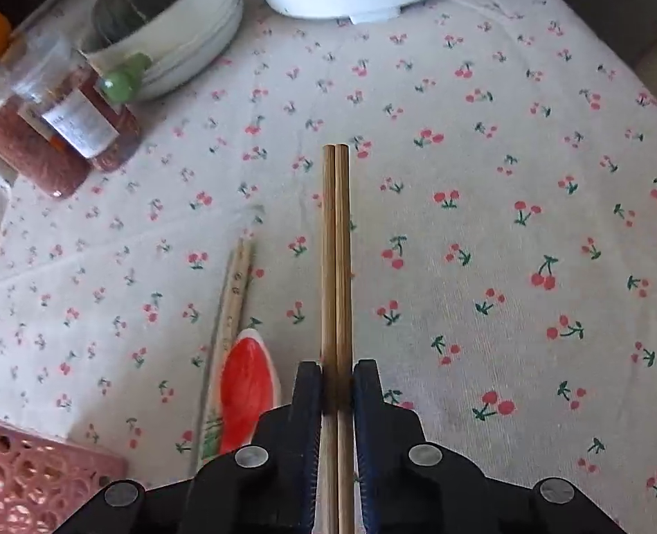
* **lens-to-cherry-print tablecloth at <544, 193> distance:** 199 mm
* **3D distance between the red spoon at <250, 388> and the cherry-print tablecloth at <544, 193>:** 176 mm
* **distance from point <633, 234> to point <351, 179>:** 159 mm
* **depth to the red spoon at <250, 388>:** 191 mm
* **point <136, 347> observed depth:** 240 mm
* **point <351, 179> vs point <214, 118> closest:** point <351, 179>
